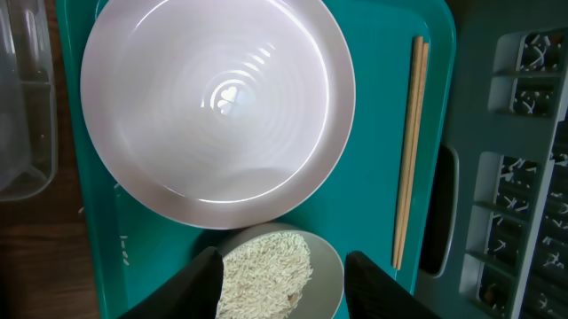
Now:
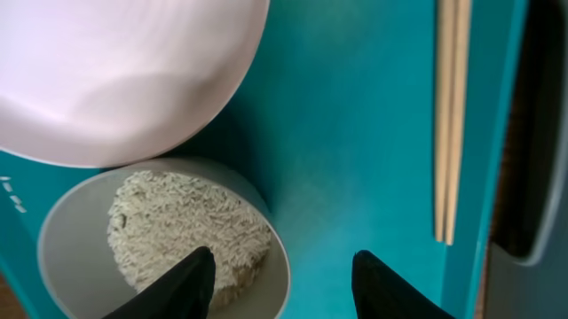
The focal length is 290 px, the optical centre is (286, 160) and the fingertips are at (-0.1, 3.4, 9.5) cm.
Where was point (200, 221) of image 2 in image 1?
[273, 264]
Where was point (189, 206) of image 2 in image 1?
[267, 253]
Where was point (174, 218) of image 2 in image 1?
[256, 262]
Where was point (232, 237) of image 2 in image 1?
[290, 273]
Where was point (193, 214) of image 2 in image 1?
[269, 259]
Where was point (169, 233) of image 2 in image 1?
[251, 273]
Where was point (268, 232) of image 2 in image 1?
[310, 268]
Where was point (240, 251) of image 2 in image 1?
[293, 283]
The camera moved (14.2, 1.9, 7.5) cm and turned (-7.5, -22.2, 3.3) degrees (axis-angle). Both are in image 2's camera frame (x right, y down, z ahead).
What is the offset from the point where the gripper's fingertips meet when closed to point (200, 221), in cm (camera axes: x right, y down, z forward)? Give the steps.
Match in image 1: (273, 264)
Lens distortion: small
With the camera's turn undone = (273, 264) rotated by (7.5, 22.2, -3.3) degrees = (393, 225)
Parallax in x = 393 - 200 = 193 px
Pixels from centre = 393 - 286 = 107 px
Depth = (focal length * move right - pixels from centre * move ahead) / parallax = (290 * 14.2 - 107 * 7.5) / 193 = (4118 - 802.5) / 193 = 3315.5 / 193 = 17.2 cm
Right of the camera = (x - centre x) * depth / focal length = (200 - 286) * 17.2 / 290 = -5.1 cm
Down from the camera = (y - centre y) * depth / focal length = (221 - 160) * 17.2 / 290 = 3.6 cm
Offset = (right, down, depth) - fingertips = (-5.1, 3.6, 17.2) - (-0.1, 3.4, 9.5) = (-5.0, 0.2, 7.7) cm
Would closing now pinch that exact spot? no
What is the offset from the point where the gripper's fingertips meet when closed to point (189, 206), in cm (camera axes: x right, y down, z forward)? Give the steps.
Match in image 1: (267, 253)
Lens distortion: small
With the camera's turn undone = (267, 253) rotated by (7.5, 22.2, -3.3) degrees = (386, 214)
Parallax in x = 386 - 189 = 197 px
Pixels from centre = 386 - 286 = 100 px
Depth = (focal length * move right - pixels from centre * move ahead) / parallax = (290 * 14.2 - 100 * 7.5) / 197 = (4118 - 750) / 197 = 3368 / 197 = 17.1 cm
Right of the camera = (x - centre x) * depth / focal length = (189 - 286) * 17.1 / 290 = -5.7 cm
Down from the camera = (y - centre y) * depth / focal length = (206 - 160) * 17.1 / 290 = 2.7 cm
Offset = (right, down, depth) - fingertips = (-5.7, 2.7, 17.1) - (-0.1, 3.4, 9.5) = (-5.6, -0.7, 7.6) cm
Would closing now pinch that exact spot? no
